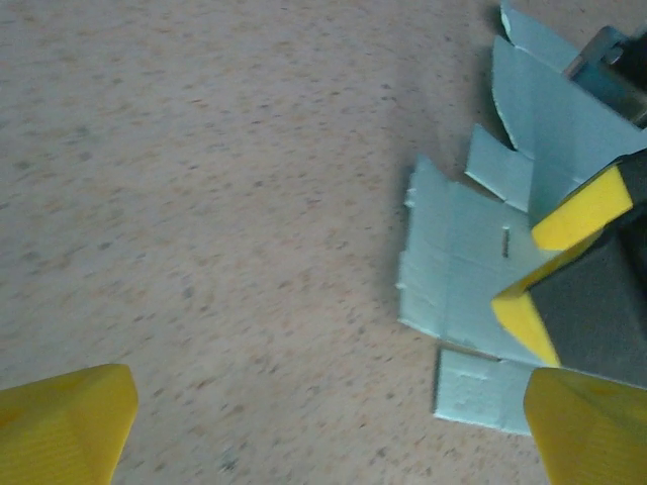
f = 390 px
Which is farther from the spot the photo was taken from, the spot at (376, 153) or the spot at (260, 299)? The spot at (376, 153)
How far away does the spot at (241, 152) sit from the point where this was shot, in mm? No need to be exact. About 197 millimetres
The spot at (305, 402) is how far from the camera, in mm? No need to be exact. About 180 millimetres
